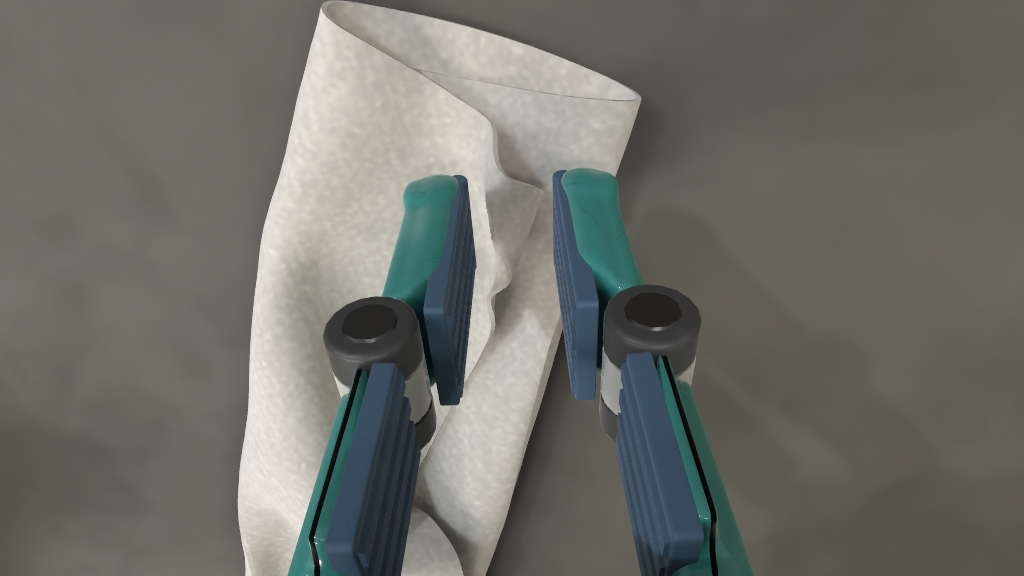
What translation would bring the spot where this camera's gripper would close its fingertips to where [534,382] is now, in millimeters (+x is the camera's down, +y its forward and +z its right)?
(32, 44, 6)

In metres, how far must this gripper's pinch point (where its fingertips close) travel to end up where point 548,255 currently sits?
0.03

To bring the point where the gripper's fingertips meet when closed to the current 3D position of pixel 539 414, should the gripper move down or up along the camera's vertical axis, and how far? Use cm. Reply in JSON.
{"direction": "down", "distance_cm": 4.4}

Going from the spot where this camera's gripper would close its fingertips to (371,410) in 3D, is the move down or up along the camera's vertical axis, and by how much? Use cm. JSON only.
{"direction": "down", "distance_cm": 2.3}

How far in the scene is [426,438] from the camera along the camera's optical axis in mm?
115

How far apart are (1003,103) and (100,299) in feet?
0.78

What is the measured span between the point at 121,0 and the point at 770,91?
0.504 ft

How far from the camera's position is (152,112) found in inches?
6.48

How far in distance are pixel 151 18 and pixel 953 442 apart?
0.800ft

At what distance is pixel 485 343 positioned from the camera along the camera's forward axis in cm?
17.9

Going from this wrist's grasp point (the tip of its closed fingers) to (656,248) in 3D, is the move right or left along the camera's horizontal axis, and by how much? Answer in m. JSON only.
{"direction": "right", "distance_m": 0.038}

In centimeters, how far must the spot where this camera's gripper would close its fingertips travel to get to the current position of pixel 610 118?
4.2

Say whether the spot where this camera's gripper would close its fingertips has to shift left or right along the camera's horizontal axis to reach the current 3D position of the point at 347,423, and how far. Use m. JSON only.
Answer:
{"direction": "left", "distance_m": 0.023}

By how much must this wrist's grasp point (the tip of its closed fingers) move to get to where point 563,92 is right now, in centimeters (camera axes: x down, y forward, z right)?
(-4.0, 2.0, 1.2)

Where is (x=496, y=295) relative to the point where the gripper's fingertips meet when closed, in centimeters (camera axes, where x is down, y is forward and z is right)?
(0.8, 4.3, -0.4)

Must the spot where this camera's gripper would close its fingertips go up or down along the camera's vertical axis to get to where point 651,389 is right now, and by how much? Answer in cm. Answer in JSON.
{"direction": "down", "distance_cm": 2.0}

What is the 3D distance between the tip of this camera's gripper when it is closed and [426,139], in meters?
0.04

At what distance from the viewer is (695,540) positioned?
7.5 cm

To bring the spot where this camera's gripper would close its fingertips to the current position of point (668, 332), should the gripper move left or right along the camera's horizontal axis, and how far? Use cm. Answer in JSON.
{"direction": "right", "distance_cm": 2.3}

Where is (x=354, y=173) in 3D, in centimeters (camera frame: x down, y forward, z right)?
(-2.8, 15.9, -3.8)
